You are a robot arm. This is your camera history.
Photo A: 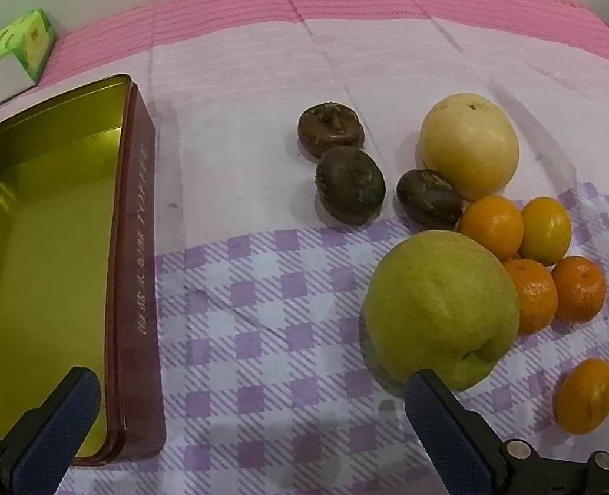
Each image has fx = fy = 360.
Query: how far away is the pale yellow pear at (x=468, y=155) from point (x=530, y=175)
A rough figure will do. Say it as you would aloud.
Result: Three inches
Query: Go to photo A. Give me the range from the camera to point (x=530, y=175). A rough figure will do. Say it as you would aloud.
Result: Eight inches
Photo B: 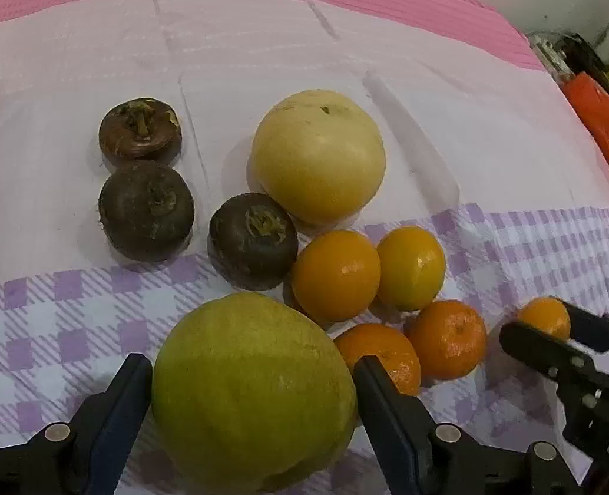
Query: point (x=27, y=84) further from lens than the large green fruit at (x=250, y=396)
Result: Yes
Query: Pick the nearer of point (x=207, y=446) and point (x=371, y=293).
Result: Point (x=207, y=446)
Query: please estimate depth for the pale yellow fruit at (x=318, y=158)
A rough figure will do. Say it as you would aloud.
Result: Six inches
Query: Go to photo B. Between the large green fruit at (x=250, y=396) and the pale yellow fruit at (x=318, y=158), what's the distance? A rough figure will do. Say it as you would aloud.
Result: Four inches
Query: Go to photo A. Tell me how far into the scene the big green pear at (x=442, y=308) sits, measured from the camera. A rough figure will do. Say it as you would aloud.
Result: Five inches
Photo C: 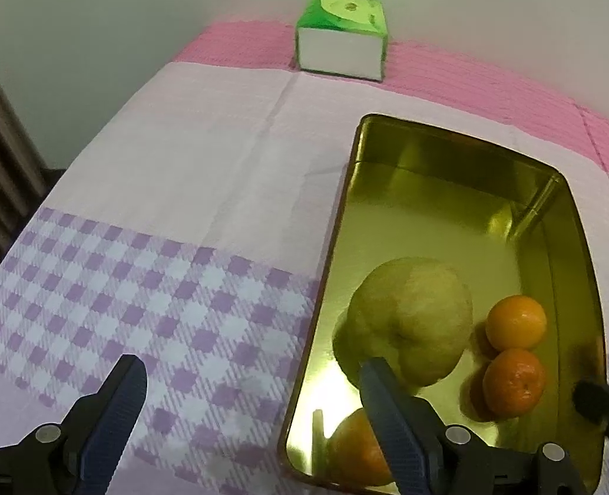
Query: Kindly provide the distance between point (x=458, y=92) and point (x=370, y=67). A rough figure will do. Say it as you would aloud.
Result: Four inches
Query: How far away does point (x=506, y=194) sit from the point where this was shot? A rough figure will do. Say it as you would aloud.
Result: Ten inches
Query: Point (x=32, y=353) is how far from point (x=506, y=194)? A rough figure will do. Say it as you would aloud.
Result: Fourteen inches
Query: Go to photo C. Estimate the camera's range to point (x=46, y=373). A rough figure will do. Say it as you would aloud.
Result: Seven inches
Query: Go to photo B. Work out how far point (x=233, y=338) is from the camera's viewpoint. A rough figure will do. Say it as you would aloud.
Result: Four inches
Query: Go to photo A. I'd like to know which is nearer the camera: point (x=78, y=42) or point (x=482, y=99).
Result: Point (x=482, y=99)
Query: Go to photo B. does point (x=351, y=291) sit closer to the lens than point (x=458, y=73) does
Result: Yes
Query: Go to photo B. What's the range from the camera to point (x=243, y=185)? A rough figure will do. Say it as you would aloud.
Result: Seven inches
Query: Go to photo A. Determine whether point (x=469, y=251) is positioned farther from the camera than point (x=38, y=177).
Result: No
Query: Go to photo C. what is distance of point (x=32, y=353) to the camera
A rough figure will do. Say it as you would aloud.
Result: Seven inches
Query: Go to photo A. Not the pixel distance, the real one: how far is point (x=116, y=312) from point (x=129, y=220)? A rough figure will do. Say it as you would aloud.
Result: Two inches
